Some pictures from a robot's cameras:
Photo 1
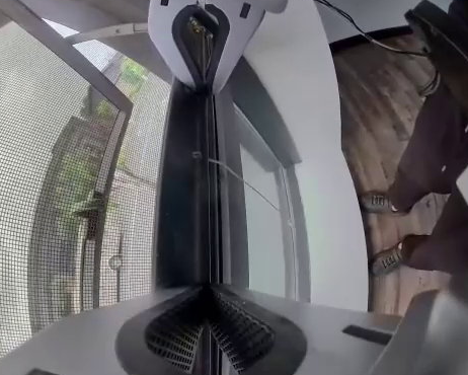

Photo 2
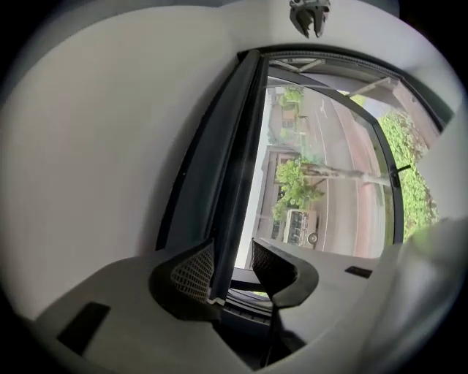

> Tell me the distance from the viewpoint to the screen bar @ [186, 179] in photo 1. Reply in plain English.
The screen bar @ [186, 179] in photo 1 sits about 0.124m away.
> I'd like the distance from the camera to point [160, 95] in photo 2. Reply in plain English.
Looks like 0.142m.
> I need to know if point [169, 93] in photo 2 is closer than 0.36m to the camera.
Yes.
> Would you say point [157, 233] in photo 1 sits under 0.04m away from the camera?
No.
